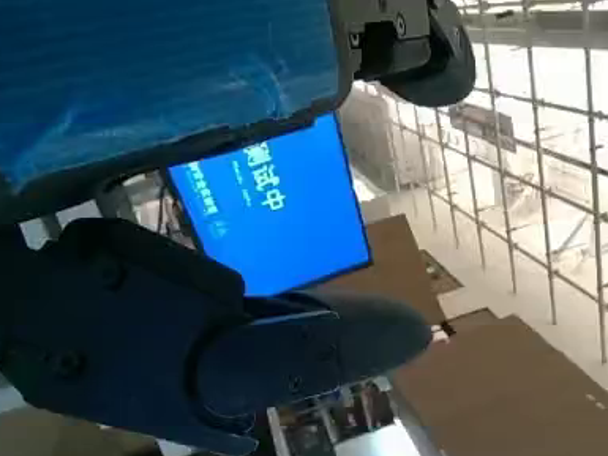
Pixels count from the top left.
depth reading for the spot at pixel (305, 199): 1.33 metres
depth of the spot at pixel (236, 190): 1.29 metres
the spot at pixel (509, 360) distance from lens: 3.33 metres
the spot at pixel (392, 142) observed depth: 5.42 metres
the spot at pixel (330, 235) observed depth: 1.38 metres
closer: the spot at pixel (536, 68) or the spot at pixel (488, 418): The spot at pixel (488, 418)
